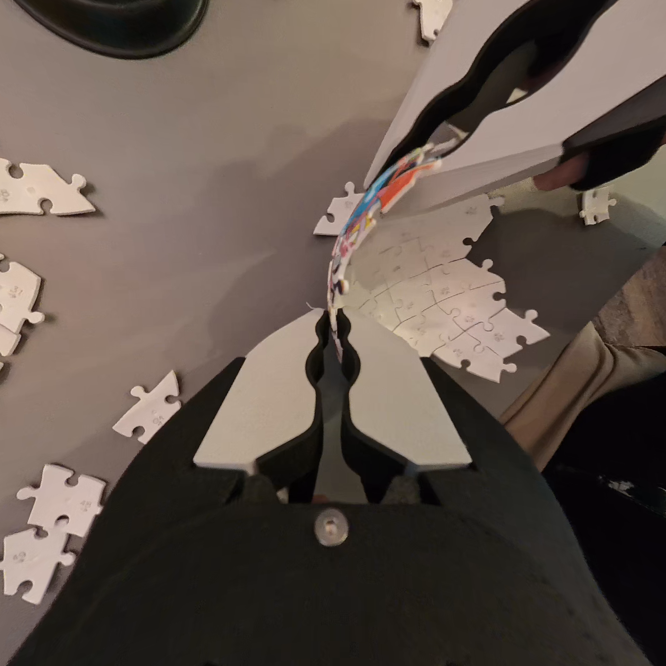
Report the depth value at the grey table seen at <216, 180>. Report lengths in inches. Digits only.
5.9
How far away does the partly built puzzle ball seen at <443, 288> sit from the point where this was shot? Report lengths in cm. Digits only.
17.8
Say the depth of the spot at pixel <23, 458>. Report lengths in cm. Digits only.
13.6
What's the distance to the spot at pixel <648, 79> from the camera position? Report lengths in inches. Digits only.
3.0
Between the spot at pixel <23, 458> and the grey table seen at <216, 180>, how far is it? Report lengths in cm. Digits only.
16.8
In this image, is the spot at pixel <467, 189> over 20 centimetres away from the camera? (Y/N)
N.
